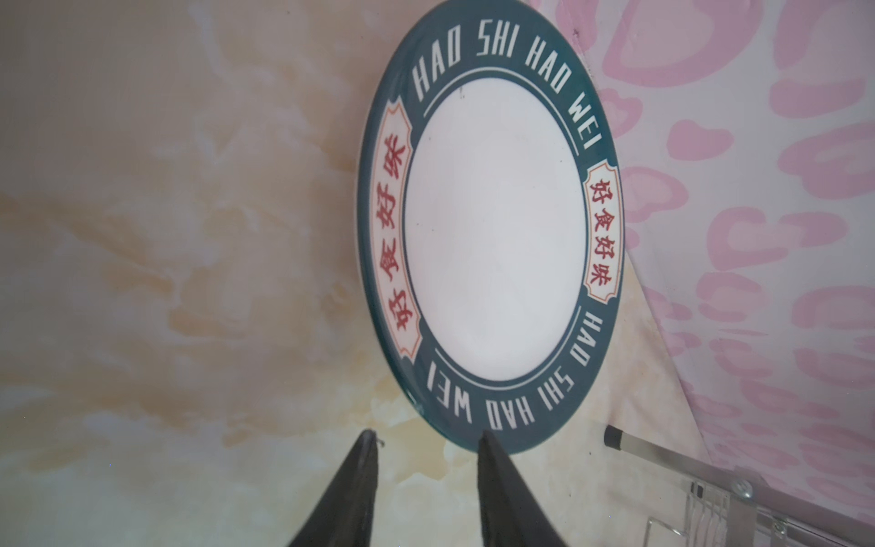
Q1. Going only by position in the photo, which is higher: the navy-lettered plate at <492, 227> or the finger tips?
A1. the navy-lettered plate at <492, 227>

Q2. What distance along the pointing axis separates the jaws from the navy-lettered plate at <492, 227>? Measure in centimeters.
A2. 9

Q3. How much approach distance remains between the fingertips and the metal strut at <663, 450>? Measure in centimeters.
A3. 9

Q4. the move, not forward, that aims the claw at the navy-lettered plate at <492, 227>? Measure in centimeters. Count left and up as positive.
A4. -4, +4

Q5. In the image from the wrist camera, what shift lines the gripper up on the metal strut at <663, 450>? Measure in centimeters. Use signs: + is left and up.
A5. -18, -13

